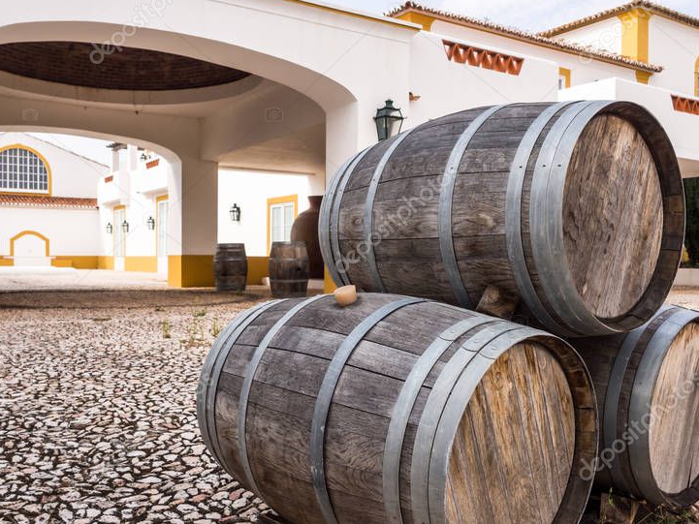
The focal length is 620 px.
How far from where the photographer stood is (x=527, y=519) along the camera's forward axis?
4.95 feet

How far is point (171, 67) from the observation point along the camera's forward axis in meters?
10.7

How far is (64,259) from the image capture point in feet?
95.5

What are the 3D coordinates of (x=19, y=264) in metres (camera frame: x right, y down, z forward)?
(-15.36, 0.14, 28.63)

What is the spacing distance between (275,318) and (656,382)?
113 cm

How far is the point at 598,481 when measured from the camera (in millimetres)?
1932

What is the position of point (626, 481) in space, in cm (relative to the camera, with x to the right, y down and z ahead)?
(83, 66, 185)

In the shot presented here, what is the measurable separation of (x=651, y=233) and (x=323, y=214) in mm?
1138

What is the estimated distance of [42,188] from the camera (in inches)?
1221

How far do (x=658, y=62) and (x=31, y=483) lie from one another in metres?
18.2

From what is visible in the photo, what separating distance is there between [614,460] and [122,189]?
26.7 meters

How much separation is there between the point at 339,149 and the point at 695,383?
674 cm

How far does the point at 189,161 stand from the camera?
12.7 meters

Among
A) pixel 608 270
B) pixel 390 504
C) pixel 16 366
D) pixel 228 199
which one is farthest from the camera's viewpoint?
pixel 228 199

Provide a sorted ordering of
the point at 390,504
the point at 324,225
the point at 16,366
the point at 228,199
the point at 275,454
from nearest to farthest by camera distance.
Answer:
the point at 390,504 → the point at 275,454 → the point at 324,225 → the point at 16,366 → the point at 228,199

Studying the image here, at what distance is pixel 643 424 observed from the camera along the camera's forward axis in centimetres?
176

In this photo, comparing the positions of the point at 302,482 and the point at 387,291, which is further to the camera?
the point at 387,291

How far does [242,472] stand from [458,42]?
8.36 meters

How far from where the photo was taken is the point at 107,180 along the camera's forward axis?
28042 mm

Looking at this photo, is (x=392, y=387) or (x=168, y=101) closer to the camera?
(x=392, y=387)

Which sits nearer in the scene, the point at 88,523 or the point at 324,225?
the point at 88,523

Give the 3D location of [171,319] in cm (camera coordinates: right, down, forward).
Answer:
(-208, 67, 718)

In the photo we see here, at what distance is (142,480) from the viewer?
2.31m
